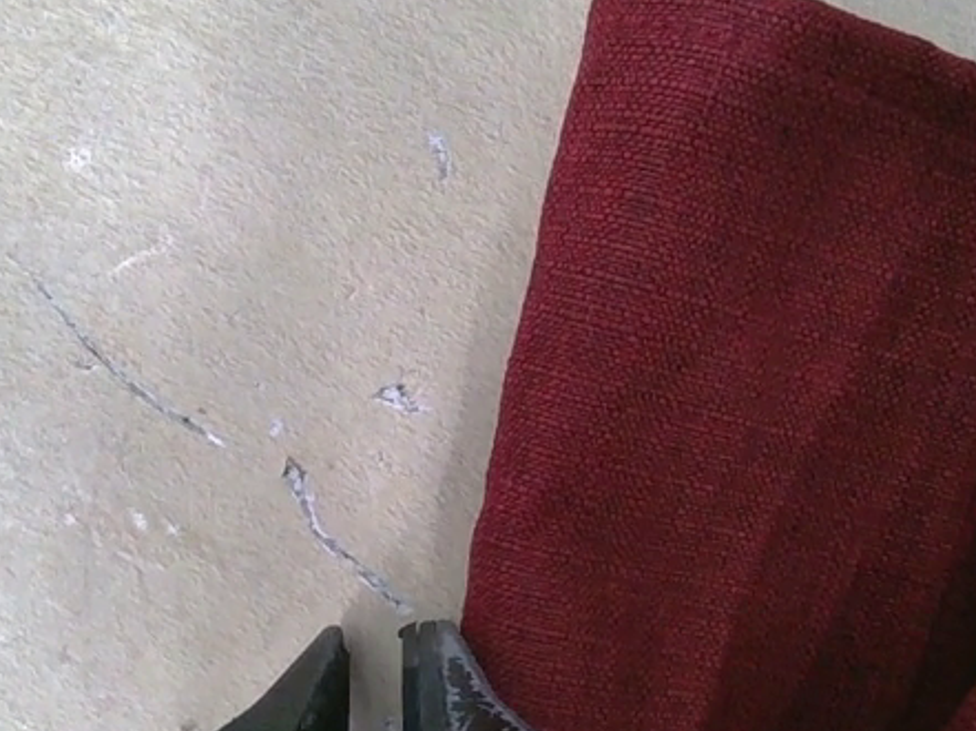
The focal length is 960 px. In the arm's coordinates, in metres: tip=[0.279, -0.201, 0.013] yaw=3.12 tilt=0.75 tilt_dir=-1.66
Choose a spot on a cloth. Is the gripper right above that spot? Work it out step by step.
Cloth: pixel (908, 554)
Going straight down, the gripper lands at: (393, 635)
Gap right in the picture ≈ 0.078 m
Gap up in the picture ≈ 0.015 m
Picture right, in the arm's axes = (cos(yaw), sin(yaw)) = (cos(3.12), sin(3.12)) = (-1.000, 0.022)
Picture up, in the arm's axes = (-sin(yaw), cos(yaw)) = (-0.022, -1.000)
Move = gap right × picture right + gap up × picture up = 0.078 × (-1.000, 0.022) + 0.015 × (-0.022, -1.000) = (-0.078, -0.013) m
Goal = tip + move = (0.279, -0.201) + (-0.078, -0.013) = (0.201, -0.214) m
Length of the move = √((-0.078)² + (-0.013)²) = 0.079 m
Lined up (within 0.02 m)? 0.079 ≥ 0.02, so no
